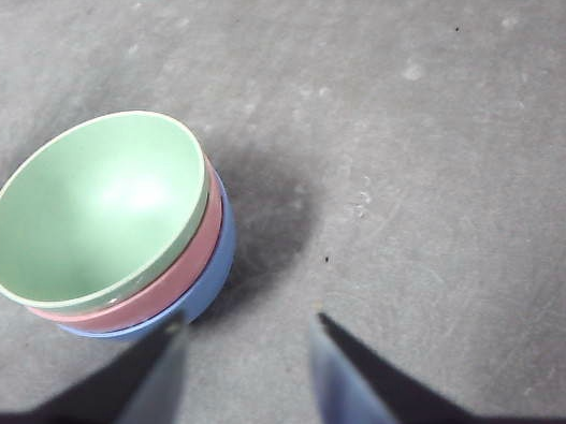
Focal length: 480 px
**my fingertips and the blue bowl seen at (203,291): how far apart, in centimeters?**
17.9 cm.

**How far to go forward till I'm level with the green bowl seen at (101,210), in centimeters?**
25.3 cm.

**Is the green bowl seen at (101,210) leftward or rightward of the gripper?**
Left.

